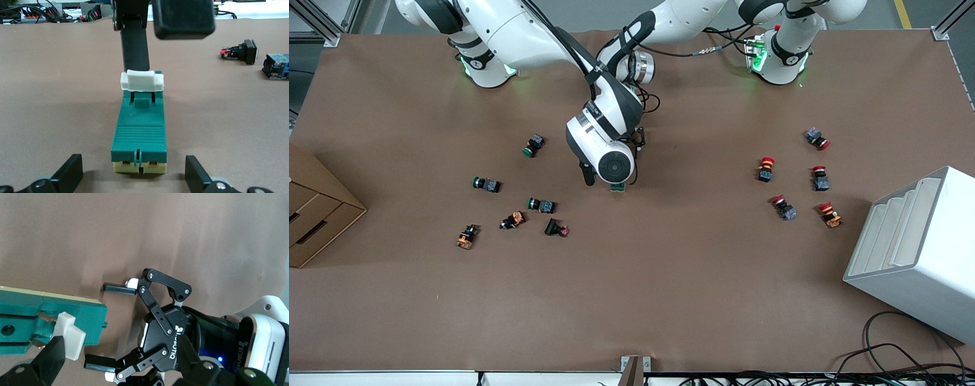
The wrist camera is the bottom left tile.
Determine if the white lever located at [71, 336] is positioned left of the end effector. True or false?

true

